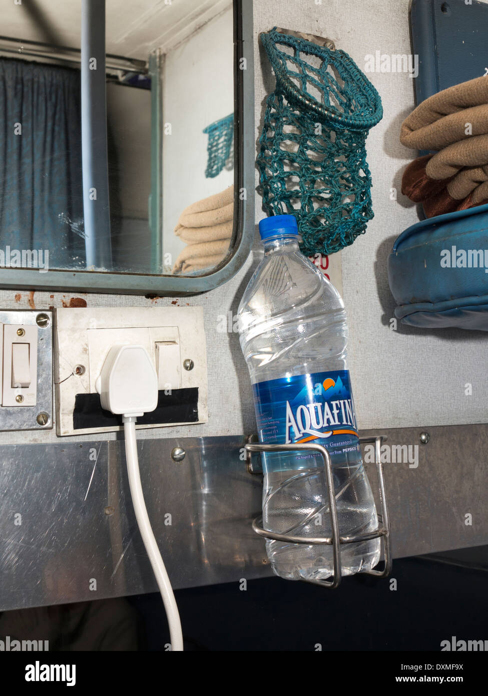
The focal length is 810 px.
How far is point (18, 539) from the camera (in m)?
0.64
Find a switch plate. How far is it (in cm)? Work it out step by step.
Pixel: (126, 329)
Endpoints: (54, 364), (204, 342)
Size in pixels = √((204 - 54)² + (364 - 342)²) = 152 px
True size ≈ 12.8 cm
Depth = focal length × true size / size in pixels = 810 × 12.8 / 152 = 68.2 cm
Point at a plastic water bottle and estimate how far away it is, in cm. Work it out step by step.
Pixel: (305, 407)
Endpoints: (277, 215), (327, 577)
Size in pixels = √((327 - 277)² + (577 - 215)²) = 365 px
True size ≈ 30.9 cm
Depth = focal length × true size / size in pixels = 810 × 30.9 / 365 = 68.6 cm
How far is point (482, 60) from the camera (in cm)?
86.2
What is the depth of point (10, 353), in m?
0.65
